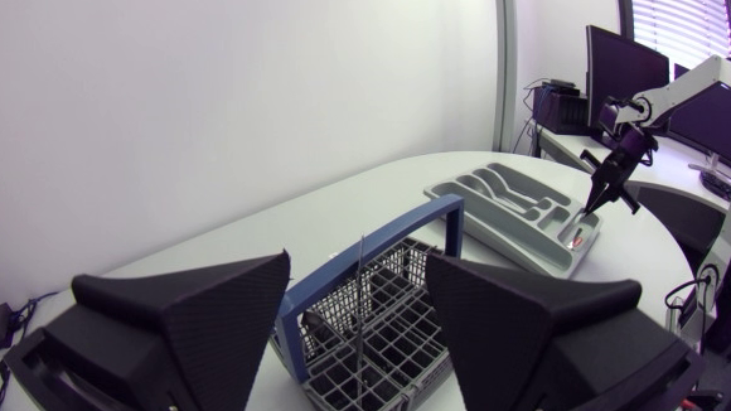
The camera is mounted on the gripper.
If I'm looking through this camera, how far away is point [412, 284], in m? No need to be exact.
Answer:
0.30 metres.
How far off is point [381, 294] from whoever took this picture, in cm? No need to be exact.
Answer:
29 centimetres.
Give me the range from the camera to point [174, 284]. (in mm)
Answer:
50 millimetres.
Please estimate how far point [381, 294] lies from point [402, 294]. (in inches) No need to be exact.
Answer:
1 inch.
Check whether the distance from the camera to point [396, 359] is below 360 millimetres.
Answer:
Yep.
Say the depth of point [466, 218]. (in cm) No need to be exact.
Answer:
53 centimetres.
